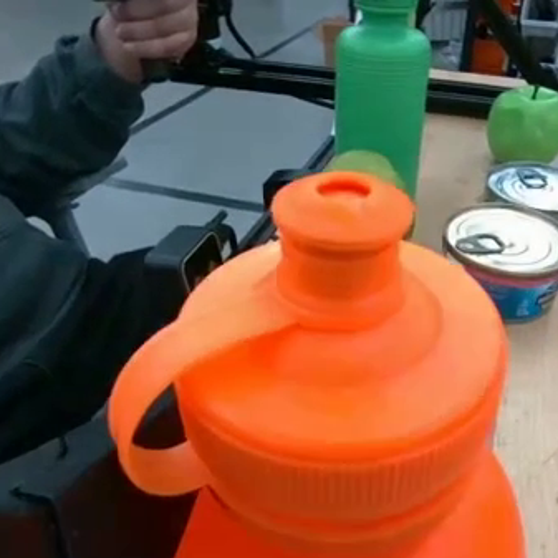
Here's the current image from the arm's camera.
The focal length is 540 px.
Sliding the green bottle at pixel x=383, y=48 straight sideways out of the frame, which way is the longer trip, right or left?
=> Left.
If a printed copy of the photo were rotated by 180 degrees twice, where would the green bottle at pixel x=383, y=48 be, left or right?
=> Right.
